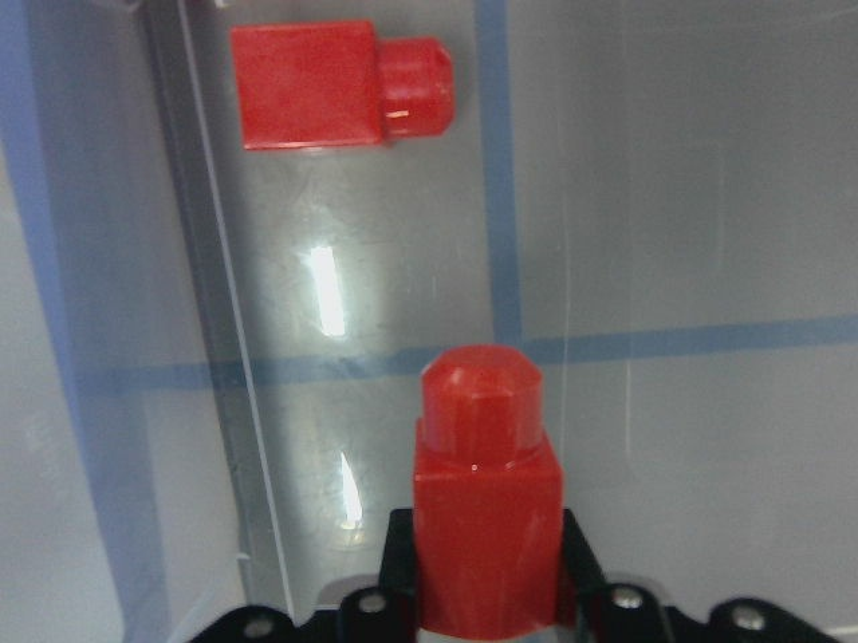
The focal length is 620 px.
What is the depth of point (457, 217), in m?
0.21
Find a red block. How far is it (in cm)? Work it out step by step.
Position in the image: (487, 469)
Endpoints: (414, 492), (561, 492)
Apparent size = 561 - 414 = 147 px
Actual size: about 3.1 cm
Depth = focal length * actual size / apparent size = 620 * 3.1 / 147 = 13.1 cm
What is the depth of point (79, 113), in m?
0.17
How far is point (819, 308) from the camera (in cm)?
21.5
